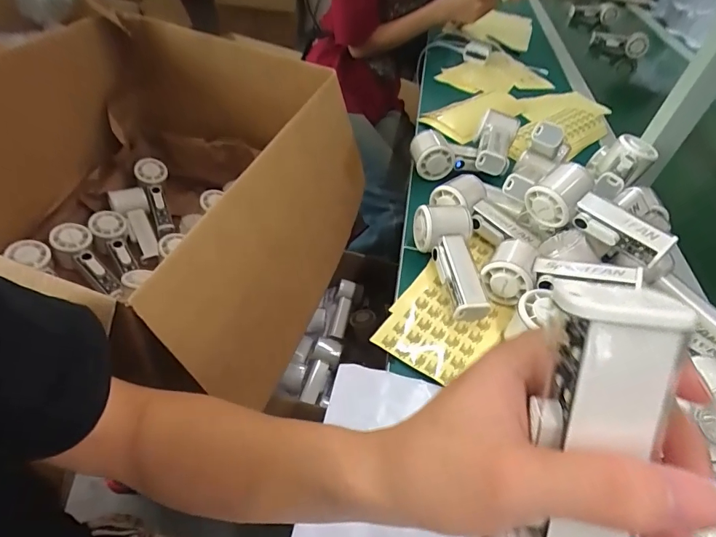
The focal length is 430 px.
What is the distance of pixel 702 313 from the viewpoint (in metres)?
0.464

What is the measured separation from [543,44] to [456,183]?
946 mm

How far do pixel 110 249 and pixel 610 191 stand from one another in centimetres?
77.5

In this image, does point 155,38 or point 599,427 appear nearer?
point 599,427

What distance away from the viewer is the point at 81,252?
0.705m

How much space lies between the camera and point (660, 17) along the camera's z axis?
1.702 m

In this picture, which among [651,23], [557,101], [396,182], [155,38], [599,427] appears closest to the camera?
[599,427]

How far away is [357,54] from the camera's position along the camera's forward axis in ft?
3.602

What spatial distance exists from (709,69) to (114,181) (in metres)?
0.973

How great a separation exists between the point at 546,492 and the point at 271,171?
0.372 meters

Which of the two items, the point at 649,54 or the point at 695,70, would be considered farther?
the point at 649,54

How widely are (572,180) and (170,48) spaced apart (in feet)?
2.289

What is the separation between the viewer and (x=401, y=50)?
3.833 feet

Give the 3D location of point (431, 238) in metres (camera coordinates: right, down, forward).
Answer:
(0.089, -0.036, 0.513)

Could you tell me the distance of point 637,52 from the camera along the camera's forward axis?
130.5 centimetres

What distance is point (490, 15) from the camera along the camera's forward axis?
3.869 ft

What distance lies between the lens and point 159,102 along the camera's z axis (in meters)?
0.853

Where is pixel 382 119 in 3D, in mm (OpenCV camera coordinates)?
(70, -430, 1232)

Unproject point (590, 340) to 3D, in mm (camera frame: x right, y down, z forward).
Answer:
(74, 23, 136)

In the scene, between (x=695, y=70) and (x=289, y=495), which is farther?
(x=695, y=70)

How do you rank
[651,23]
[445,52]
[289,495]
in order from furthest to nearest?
[651,23] > [445,52] > [289,495]

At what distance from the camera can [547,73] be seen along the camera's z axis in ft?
3.531

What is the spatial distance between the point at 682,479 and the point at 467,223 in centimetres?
40.8
